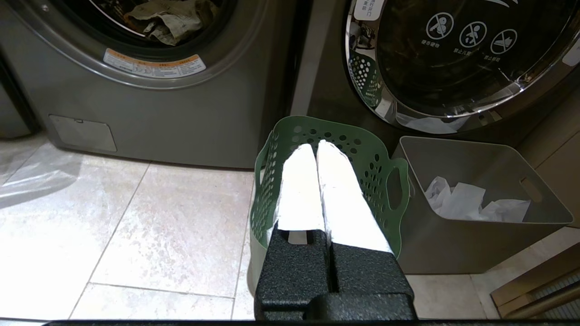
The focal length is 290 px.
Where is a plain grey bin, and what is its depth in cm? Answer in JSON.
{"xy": [447, 246], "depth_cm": 68.9}
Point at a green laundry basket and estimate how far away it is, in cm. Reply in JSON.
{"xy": [299, 130], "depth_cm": 73.8}
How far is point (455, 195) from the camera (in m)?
0.843
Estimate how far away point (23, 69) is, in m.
0.711
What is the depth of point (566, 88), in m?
0.725
